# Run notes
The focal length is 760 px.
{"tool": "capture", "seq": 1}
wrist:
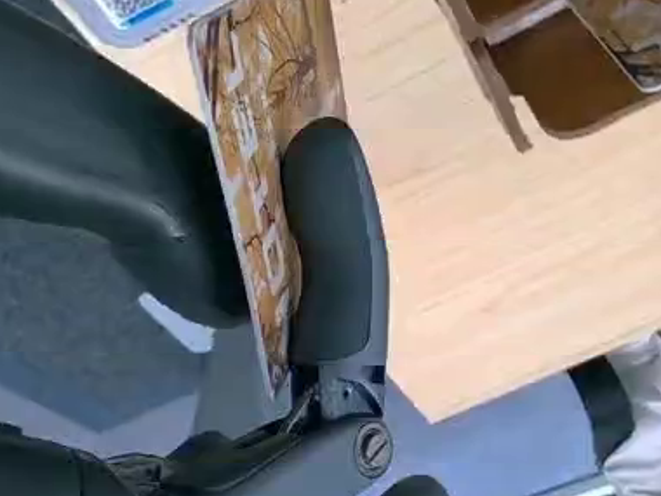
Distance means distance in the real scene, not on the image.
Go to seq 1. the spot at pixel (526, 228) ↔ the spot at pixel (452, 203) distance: 2.5 inches
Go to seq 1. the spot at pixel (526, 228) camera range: 18.2 inches
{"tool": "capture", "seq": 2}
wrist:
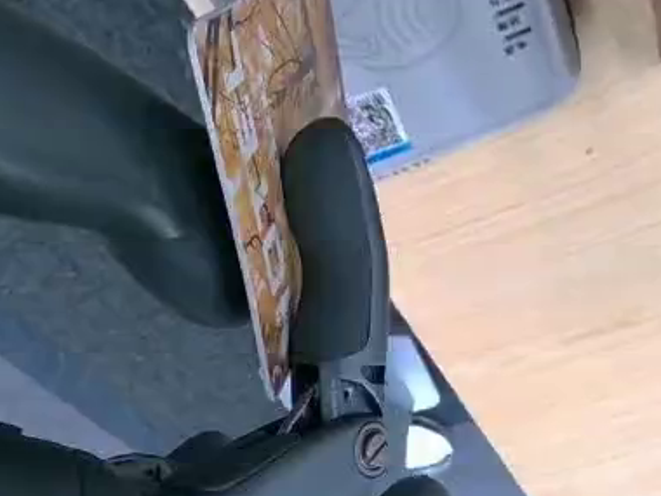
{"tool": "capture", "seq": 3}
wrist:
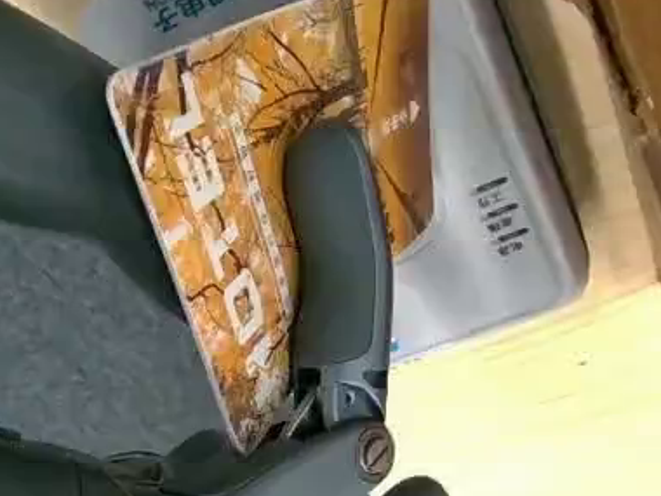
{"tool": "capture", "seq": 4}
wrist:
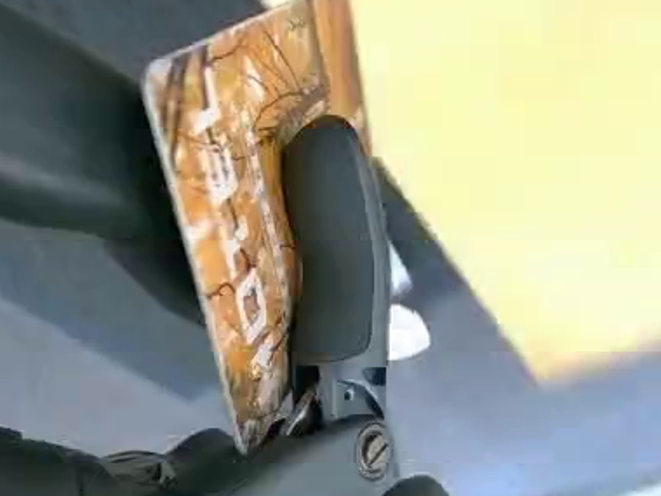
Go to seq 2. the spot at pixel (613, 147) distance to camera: 10.9 inches
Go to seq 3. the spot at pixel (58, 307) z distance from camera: 49.1 inches
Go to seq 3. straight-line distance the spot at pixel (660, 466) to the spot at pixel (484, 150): 6.9 inches
